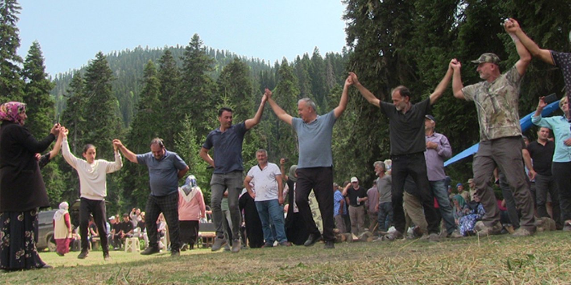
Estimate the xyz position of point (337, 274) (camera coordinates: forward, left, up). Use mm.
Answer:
(3303, -317, -807)

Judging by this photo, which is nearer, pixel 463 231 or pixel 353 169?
pixel 463 231

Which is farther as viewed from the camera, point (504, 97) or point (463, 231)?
point (463, 231)

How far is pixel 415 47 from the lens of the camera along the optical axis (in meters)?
25.3

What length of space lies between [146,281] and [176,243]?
4593 millimetres

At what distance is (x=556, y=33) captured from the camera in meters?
14.7

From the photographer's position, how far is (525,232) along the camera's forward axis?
677 cm

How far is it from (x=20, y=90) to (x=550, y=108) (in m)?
47.5

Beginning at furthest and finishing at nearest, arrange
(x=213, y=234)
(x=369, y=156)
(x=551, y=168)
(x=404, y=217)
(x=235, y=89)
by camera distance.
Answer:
1. (x=235, y=89)
2. (x=369, y=156)
3. (x=213, y=234)
4. (x=551, y=168)
5. (x=404, y=217)

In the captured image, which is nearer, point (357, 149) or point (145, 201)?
point (357, 149)

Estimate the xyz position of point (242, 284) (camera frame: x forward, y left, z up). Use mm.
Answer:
(3246, 256, -852)

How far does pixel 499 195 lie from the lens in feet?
63.0

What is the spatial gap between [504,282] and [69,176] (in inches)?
2513

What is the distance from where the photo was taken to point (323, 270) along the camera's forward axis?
3557mm

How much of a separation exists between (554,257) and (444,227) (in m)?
4.73

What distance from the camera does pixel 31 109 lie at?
50.1m

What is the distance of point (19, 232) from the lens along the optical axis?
6.52m

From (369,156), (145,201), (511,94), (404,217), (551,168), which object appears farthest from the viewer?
(145,201)

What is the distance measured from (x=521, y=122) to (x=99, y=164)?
32.7 feet

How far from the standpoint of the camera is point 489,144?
6.97m

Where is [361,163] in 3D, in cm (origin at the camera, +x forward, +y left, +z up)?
(3048, -426, -119)

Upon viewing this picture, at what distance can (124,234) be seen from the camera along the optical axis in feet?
85.1

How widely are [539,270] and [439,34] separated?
21.0 meters
